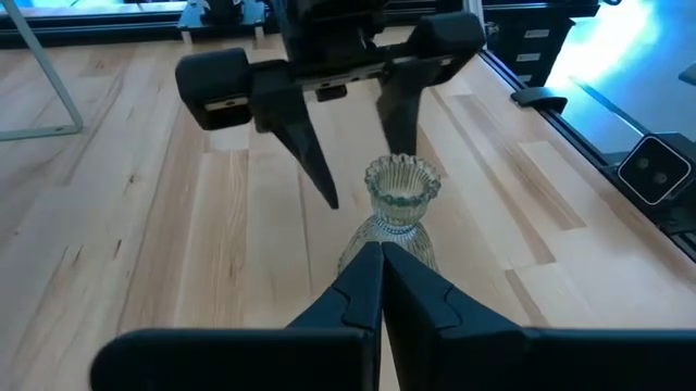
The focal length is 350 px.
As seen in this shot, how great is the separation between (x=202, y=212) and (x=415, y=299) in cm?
26.7

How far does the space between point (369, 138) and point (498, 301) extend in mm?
206

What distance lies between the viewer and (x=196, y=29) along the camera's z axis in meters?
0.53

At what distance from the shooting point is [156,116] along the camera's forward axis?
40.0 centimetres

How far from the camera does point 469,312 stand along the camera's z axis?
0.210 feet

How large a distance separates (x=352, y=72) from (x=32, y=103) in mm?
427

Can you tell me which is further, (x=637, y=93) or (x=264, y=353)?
(x=637, y=93)

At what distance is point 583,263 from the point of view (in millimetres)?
265

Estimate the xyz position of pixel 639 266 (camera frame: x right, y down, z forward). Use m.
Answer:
(0.218, 0.051, 0.262)

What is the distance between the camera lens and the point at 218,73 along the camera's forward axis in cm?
20.5

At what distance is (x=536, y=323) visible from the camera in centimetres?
23.1

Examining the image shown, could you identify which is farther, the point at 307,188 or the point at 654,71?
the point at 654,71

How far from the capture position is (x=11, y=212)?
0.969 ft

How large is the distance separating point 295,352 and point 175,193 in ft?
1.04

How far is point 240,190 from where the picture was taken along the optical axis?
317 mm

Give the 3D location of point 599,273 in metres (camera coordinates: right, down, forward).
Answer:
(0.185, 0.055, 0.259)

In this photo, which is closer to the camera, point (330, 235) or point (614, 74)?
point (330, 235)
